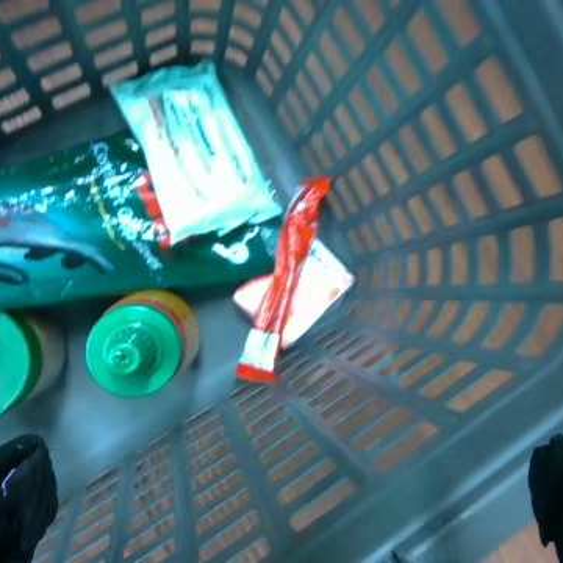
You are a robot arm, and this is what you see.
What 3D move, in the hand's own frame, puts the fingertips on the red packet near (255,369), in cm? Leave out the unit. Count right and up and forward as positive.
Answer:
[-2.9, -12.6, 20.4]
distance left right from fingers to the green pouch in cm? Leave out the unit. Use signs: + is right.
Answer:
-16.4
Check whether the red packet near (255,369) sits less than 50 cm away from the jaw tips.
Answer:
Yep
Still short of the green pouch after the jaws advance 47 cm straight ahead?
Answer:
Nope
